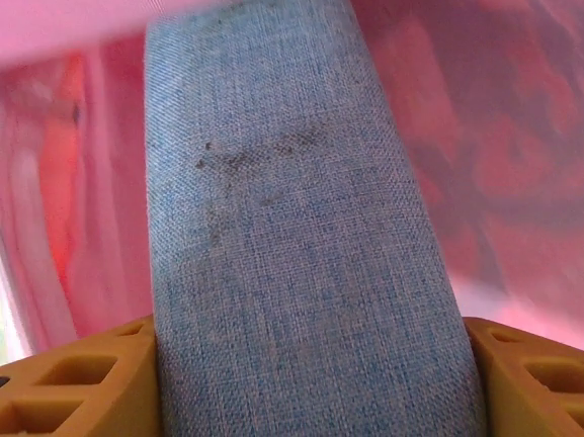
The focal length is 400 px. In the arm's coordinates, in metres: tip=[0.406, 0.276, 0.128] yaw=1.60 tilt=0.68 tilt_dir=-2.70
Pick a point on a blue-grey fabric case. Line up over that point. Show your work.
Blue-grey fabric case: at (283, 255)
Where the gripper would land: (324, 335)
Gap right in the image ≈ -0.004 m
Gap up in the image ≈ 0.019 m
Image right, in the arm's axes = (cos(yaw), sin(yaw)) = (cos(1.60), sin(1.60)) = (-0.029, 1.000)
Image up, in the arm's axes = (-sin(yaw), cos(yaw)) = (-1.000, -0.029)
Move = gap right · image right + gap up · image up = -0.004 · (-0.029, 1.000) + 0.019 · (-1.000, -0.029) = (-0.019, -0.005) m
Target = tip + move = (0.406, 0.276) + (-0.019, -0.005) = (0.387, 0.271) m
Length of the move = √((-0.019)² + (-0.005)²) = 0.01965 m
Lined up before moving (within 0.02 m)? 0.01965 < 0.02, so yes
